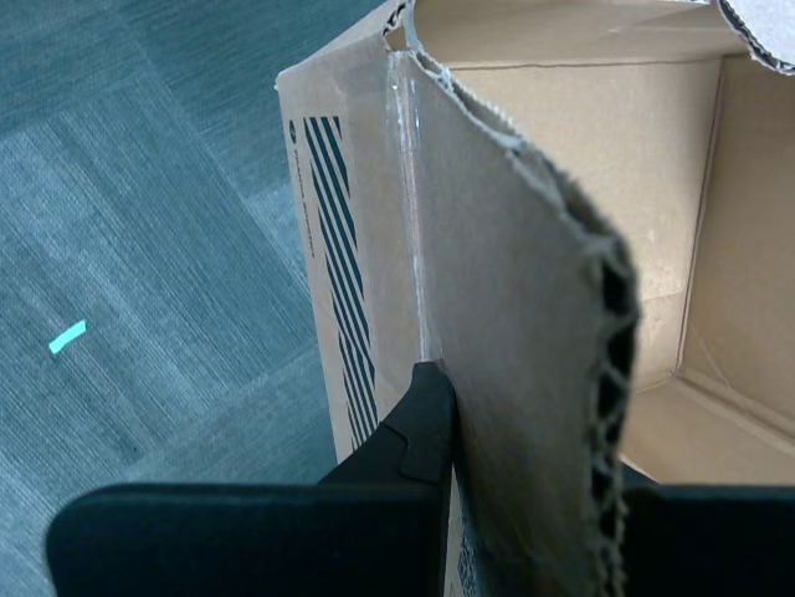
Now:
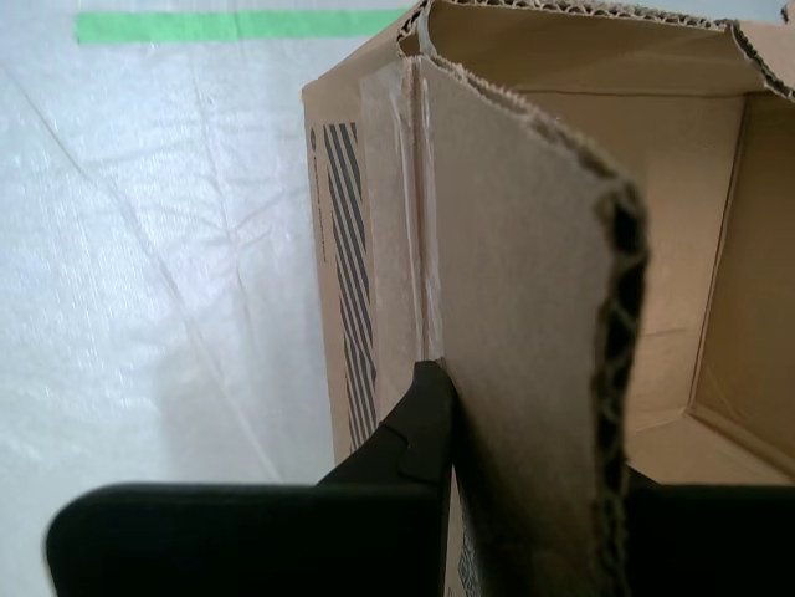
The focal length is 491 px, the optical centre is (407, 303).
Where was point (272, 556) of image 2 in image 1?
on the gripper
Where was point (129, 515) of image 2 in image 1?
on the gripper
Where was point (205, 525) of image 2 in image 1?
on the gripper
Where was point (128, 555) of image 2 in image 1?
on the gripper
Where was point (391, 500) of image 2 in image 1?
on the gripper
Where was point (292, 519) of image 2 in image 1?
on the gripper
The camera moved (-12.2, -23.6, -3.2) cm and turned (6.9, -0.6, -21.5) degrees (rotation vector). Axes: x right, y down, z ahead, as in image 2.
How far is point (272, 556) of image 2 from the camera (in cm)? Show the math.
Same point in image 1: it moves with the camera, so can't triangulate
Estimated depth: about 3.5 cm
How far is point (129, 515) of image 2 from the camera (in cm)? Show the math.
Same point in image 1: it moves with the camera, so can't triangulate
Estimated depth: about 3.4 cm
